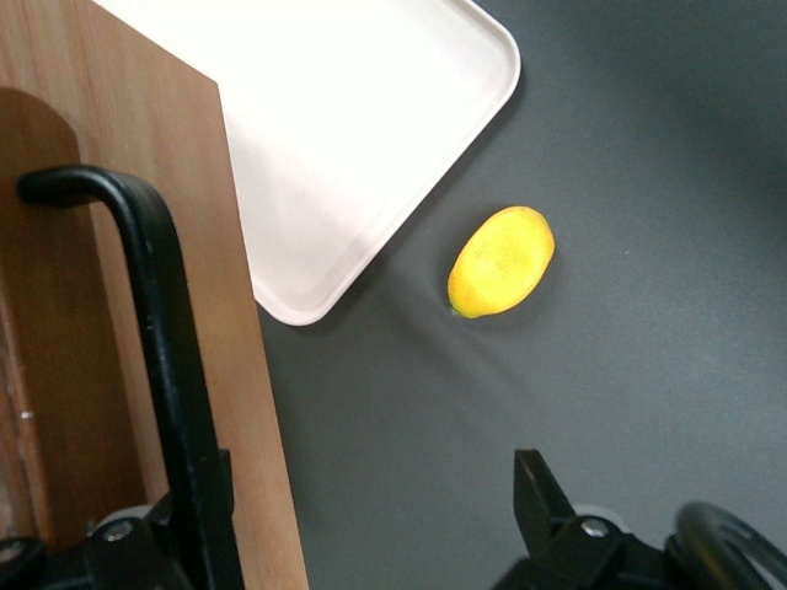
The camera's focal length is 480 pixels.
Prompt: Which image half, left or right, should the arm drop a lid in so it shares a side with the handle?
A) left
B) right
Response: A) left

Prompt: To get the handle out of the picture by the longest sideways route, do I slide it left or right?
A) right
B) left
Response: A) right

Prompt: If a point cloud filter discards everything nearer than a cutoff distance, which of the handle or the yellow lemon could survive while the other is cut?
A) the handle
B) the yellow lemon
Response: B) the yellow lemon

